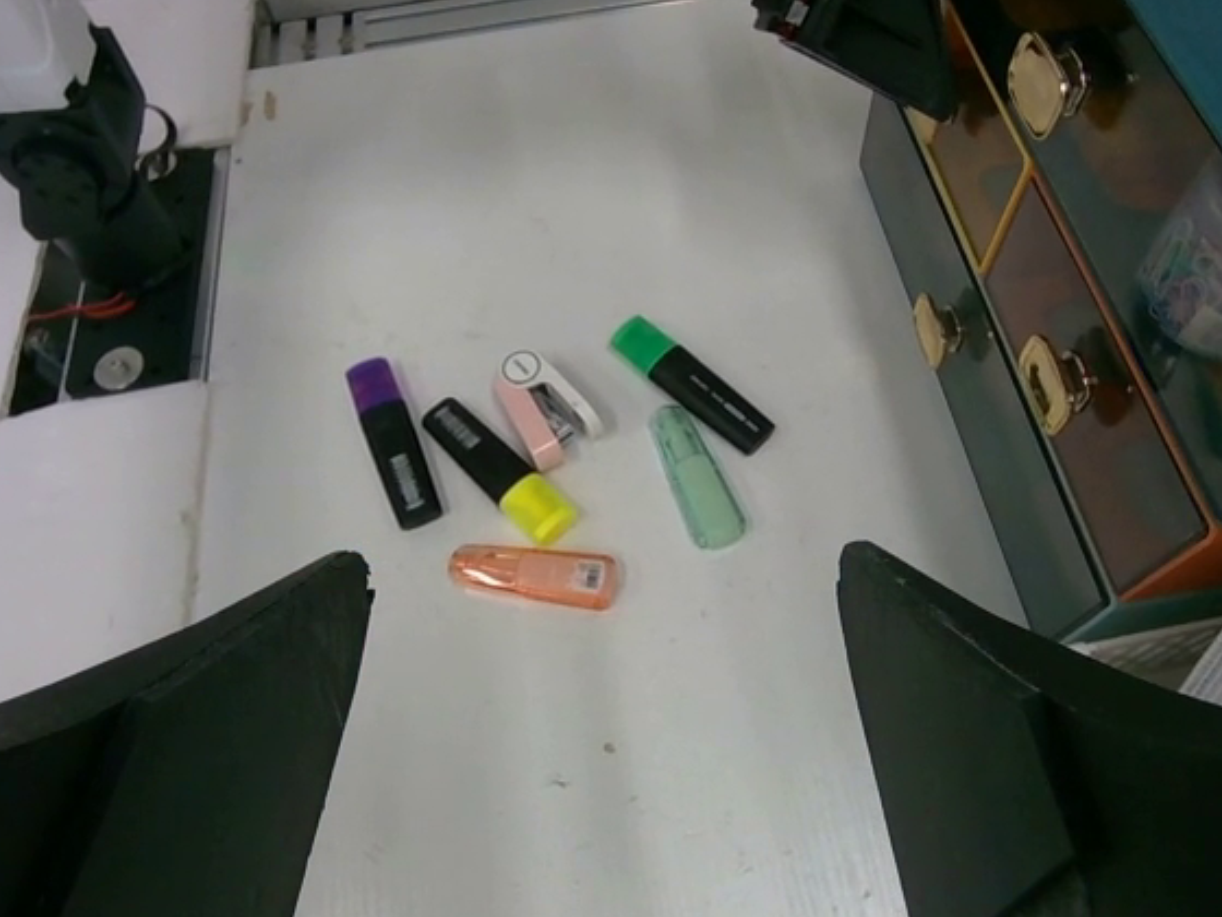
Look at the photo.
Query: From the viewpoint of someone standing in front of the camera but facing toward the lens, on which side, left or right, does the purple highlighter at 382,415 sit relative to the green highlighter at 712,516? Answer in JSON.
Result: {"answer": "right"}
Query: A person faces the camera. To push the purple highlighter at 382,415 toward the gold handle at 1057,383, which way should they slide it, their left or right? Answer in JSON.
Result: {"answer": "left"}
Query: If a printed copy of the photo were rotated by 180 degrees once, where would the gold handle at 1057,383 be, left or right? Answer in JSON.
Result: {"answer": "left"}
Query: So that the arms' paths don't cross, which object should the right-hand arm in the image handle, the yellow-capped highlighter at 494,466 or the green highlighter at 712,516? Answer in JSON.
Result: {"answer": "the green highlighter"}
